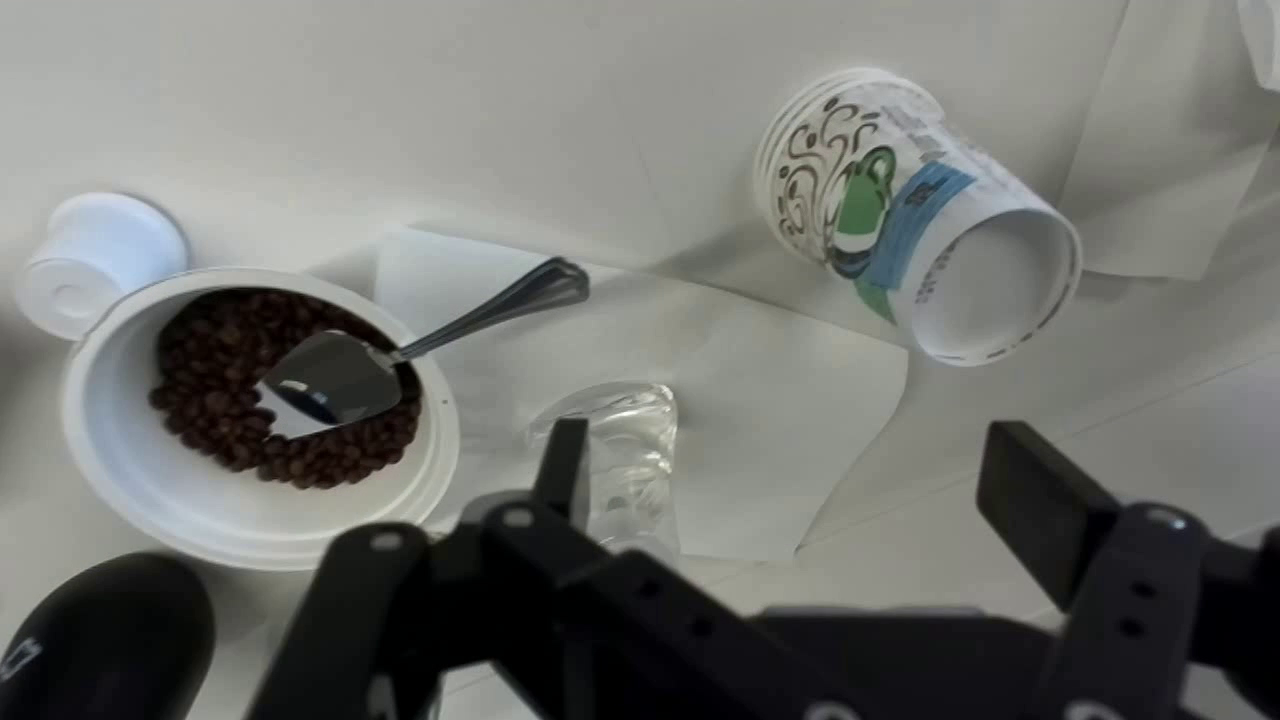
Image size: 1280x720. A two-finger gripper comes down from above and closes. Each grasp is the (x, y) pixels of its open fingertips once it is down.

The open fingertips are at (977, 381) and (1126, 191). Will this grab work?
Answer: No

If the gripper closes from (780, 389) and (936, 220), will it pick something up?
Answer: No

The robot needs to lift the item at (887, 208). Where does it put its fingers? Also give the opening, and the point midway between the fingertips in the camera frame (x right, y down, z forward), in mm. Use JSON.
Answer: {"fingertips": [[861, 334], [1033, 150]], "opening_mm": 86, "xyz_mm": [110, -43, 270]}

